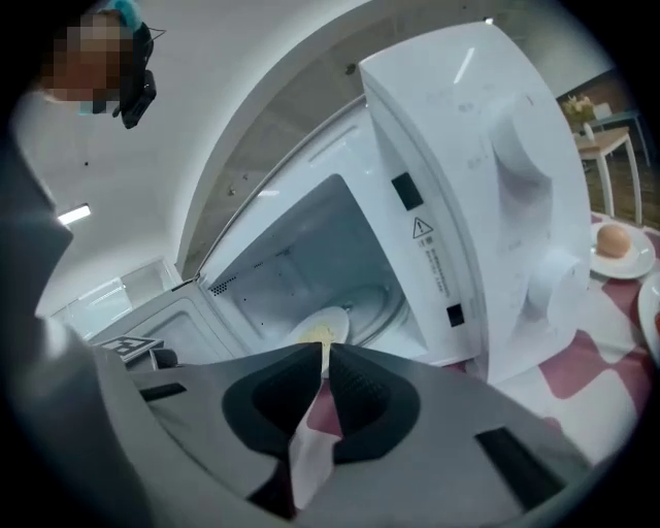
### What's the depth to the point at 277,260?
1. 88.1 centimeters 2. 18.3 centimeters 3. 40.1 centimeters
3. 40.1 centimeters

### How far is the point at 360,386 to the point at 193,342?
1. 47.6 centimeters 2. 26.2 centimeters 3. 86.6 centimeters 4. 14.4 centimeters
2. 26.2 centimeters

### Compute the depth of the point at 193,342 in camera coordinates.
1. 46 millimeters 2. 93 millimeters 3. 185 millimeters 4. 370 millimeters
3. 185 millimeters

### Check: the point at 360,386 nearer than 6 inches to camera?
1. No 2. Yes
2. Yes

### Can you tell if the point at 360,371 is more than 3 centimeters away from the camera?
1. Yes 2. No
1. Yes

